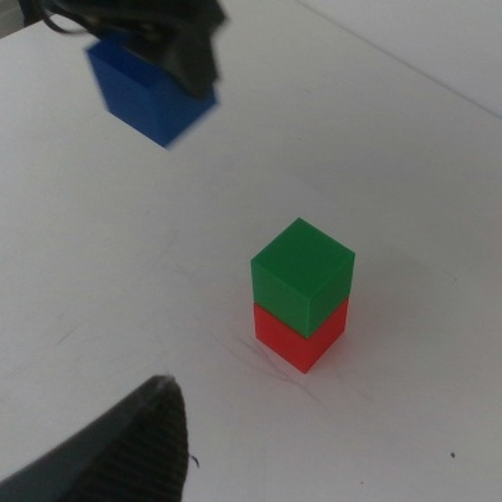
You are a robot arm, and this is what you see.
**How far above or below the gripper's pointing line is the held blue cube at (151,91) in the wrist camera image?
[A] 3.8 cm down [B] 3.8 cm up**
B

**what sideways move puts the gripper in line with the held blue cube at (151,91)?
[A] 10.7 cm right [B] 10.7 cm left**
B

**Distance of the held blue cube at (151,91) from the lens?
[A] 32.8 cm [B] 14.9 cm [C] 22.1 cm [D] 10.1 cm**
A

